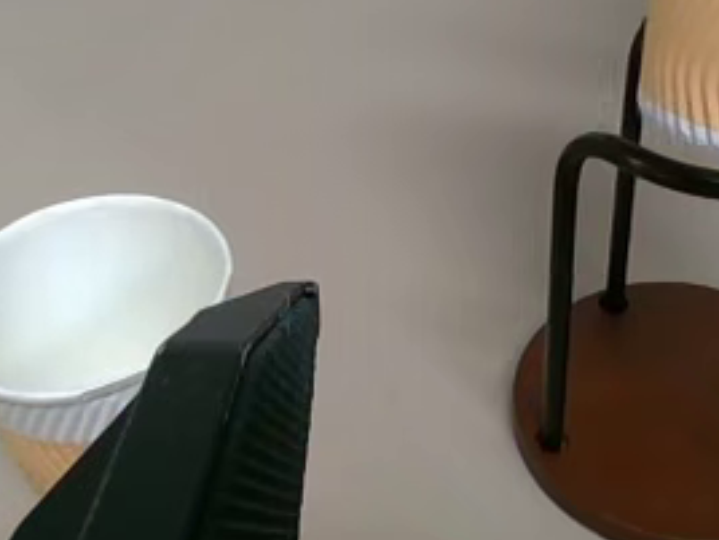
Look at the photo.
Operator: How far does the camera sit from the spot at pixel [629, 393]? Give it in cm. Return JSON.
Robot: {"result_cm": 32.9}
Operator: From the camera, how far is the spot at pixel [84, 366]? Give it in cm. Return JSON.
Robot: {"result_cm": 30.6}
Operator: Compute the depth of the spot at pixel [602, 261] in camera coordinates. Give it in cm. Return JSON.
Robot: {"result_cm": 38.0}
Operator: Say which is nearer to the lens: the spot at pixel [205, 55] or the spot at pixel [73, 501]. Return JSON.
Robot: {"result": "spot at pixel [73, 501]"}
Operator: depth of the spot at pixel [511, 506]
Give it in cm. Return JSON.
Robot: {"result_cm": 31.3}
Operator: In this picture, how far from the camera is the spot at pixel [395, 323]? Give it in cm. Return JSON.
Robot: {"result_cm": 36.8}
